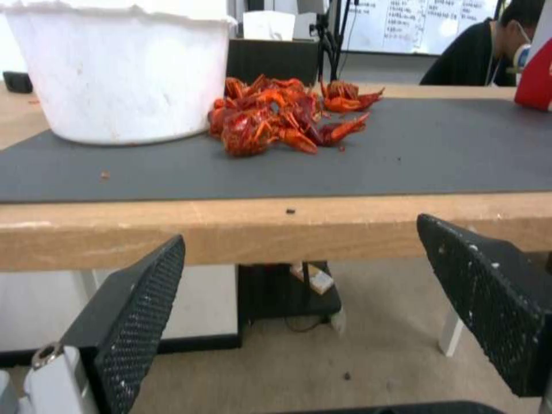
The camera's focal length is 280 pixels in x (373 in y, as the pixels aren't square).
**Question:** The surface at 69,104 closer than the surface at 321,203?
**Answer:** no

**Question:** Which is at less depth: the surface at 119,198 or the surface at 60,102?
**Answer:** Looking at the surface at 119,198 and the surface at 60,102, the camera sits closer to the surface at 119,198.

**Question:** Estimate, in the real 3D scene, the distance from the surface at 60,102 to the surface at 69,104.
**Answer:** Measured in 3D, the distance from the surface at 60,102 to the surface at 69,104 is 0.4 inches.

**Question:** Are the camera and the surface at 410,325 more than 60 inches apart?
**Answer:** no

